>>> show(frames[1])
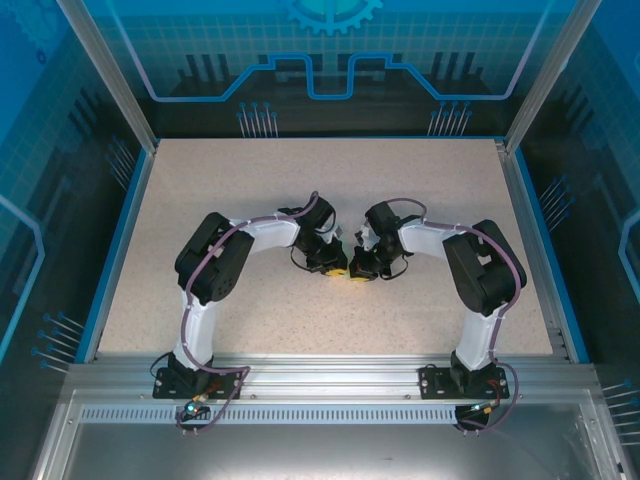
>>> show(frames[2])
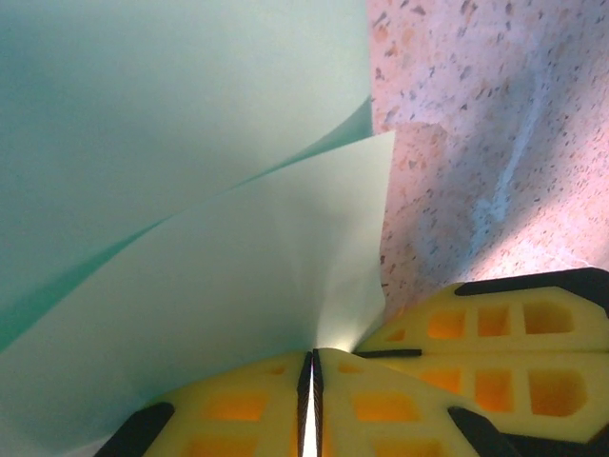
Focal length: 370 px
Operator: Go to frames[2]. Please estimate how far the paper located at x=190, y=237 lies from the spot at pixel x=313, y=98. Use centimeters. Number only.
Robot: 2.8
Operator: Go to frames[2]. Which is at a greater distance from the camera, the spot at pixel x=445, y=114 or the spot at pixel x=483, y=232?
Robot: spot at pixel x=483, y=232
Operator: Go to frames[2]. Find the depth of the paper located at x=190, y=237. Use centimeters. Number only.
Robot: 5.5
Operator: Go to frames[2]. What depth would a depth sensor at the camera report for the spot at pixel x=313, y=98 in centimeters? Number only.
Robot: 5.7
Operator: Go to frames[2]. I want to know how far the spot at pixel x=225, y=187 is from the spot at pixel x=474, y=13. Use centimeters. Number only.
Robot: 5.9
